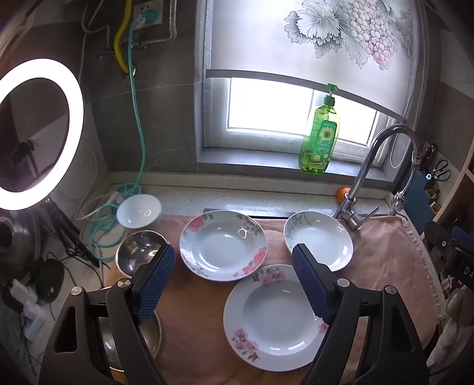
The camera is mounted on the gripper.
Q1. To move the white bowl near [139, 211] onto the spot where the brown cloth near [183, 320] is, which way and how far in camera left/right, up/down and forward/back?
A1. 144 mm right, 177 mm down and 148 mm back

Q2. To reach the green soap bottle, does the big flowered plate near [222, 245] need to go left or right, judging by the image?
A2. Right

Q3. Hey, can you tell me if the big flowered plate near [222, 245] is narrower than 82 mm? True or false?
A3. False

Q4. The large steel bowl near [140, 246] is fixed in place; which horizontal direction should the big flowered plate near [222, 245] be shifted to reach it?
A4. Left

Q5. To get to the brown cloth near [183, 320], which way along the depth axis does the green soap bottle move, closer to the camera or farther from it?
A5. Closer

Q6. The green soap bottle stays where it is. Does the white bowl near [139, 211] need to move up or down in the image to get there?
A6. Up

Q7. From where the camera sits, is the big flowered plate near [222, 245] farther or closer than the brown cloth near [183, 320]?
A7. Farther

